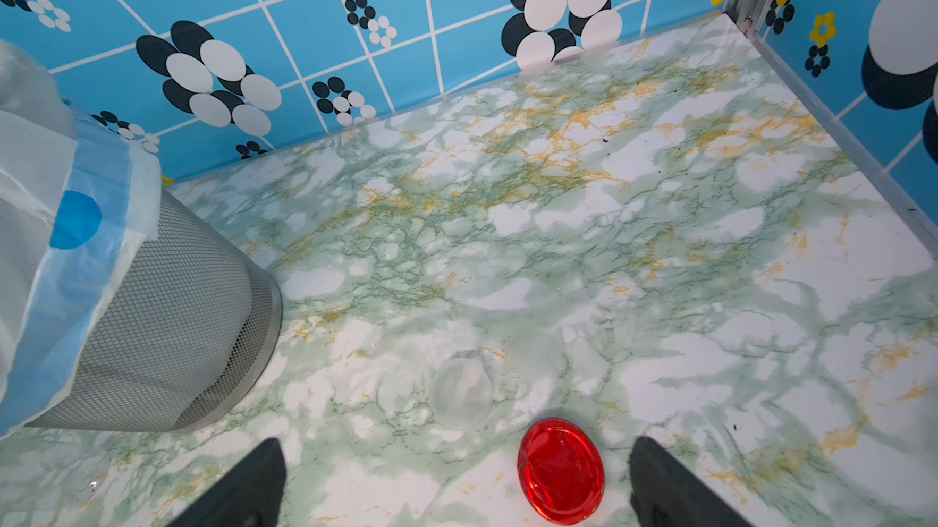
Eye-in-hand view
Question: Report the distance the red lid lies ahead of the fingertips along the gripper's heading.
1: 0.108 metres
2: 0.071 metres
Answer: 1: 0.108 metres

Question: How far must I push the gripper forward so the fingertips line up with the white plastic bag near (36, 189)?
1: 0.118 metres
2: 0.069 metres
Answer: 1: 0.118 metres

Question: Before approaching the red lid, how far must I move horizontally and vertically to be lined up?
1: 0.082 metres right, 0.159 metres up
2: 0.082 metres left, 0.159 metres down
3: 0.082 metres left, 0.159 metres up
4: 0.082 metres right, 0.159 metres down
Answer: 4: 0.082 metres right, 0.159 metres down

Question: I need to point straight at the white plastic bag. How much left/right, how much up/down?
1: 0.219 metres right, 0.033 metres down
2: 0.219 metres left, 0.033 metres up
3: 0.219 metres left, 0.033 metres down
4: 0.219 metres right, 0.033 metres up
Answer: 2: 0.219 metres left, 0.033 metres up

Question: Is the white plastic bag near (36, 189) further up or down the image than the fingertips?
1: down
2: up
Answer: 2: up

